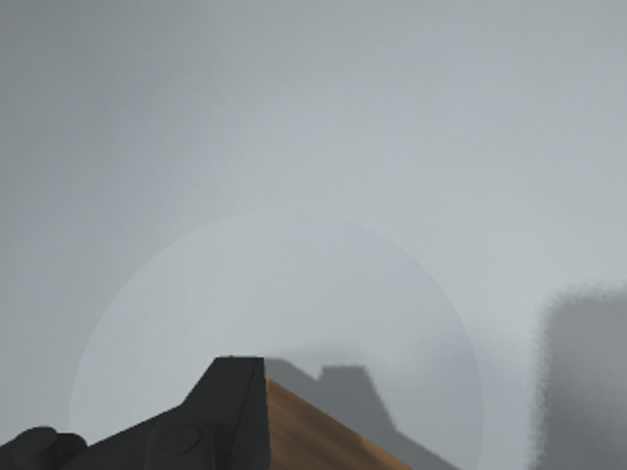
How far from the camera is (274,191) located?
0.457ft

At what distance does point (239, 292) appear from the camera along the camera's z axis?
13.6cm

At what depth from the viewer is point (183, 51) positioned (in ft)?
0.425

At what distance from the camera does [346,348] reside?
5.31 inches

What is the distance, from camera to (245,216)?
0.139 meters

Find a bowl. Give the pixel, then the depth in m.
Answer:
[321, 131], 0.138 m

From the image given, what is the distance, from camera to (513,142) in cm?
13.1
